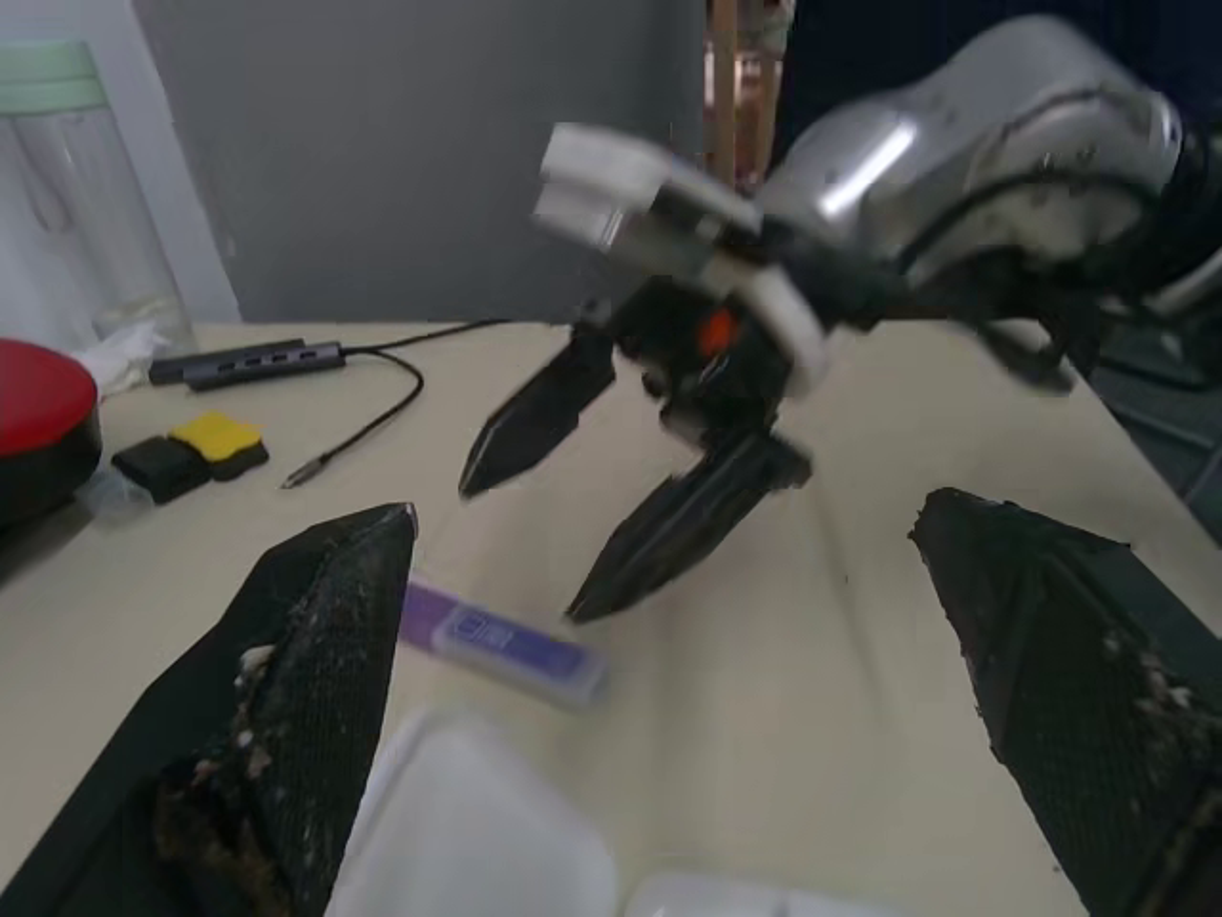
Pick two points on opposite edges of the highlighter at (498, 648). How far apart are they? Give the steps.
Real span ~ 2.7 cm
Endpoints: (489, 675), (510, 619)
Span in pixels = sqrt((510 - 489)**2 + (675 - 619)**2) = 60 px
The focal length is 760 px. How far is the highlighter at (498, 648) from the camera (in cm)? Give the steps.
Distance from the camera = focal length * real span / span in pixels = 760 * 2.7 / 60 = 34.2 cm
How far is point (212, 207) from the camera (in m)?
0.744
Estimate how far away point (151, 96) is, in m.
0.690
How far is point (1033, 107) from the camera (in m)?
0.221
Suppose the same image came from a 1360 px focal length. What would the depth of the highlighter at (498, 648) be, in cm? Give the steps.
Distance from the camera = focal length * real span / span in pixels = 1360 * 2.7 / 60 = 61.2 cm
